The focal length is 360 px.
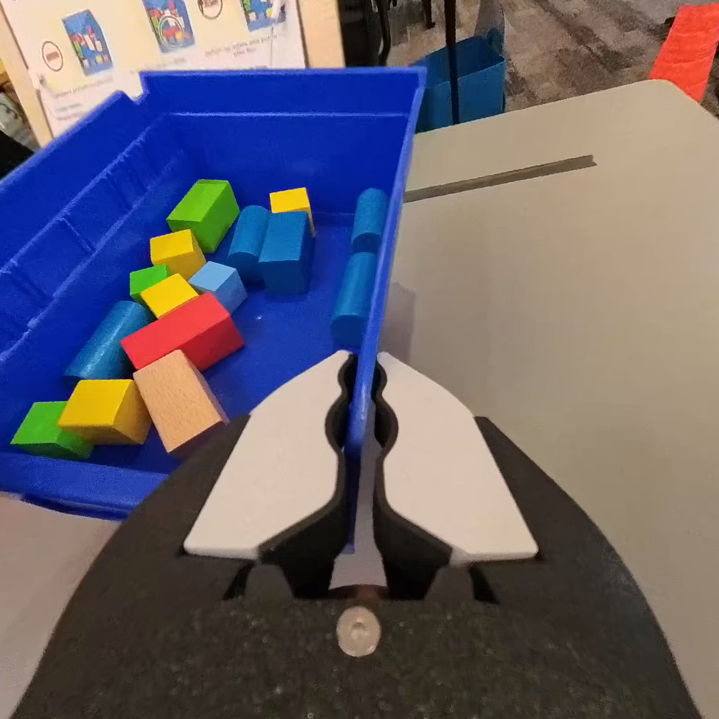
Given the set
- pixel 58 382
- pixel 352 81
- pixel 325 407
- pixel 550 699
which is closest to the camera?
pixel 550 699

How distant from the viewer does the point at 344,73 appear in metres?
0.260

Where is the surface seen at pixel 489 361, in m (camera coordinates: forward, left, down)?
(0.287, -0.104, 0.003)

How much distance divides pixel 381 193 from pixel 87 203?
0.196m

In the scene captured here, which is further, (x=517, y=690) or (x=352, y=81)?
(x=352, y=81)

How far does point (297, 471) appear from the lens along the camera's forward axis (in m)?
0.077

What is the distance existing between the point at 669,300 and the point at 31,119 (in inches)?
24.92

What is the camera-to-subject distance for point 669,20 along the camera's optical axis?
2141 millimetres

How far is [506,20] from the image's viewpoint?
286.2 cm

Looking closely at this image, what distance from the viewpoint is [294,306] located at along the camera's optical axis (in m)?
0.262

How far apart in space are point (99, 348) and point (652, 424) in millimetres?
351

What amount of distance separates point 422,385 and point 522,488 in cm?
4.1

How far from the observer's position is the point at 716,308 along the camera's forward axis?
26.9 centimetres

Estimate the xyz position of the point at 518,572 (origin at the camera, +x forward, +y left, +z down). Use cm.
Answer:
(5.7, -2.7, 3.6)

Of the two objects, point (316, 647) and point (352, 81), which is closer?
point (316, 647)

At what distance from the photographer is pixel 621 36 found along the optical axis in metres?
2.234

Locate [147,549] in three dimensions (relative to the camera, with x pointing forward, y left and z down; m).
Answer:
(0.061, 0.038, 0.034)

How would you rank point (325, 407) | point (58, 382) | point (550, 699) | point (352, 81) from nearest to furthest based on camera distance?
point (550, 699), point (325, 407), point (58, 382), point (352, 81)

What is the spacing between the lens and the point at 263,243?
0.264m

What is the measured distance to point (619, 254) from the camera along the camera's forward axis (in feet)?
1.059

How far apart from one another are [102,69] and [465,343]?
1.416 ft

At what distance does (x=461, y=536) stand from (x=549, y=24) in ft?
12.081
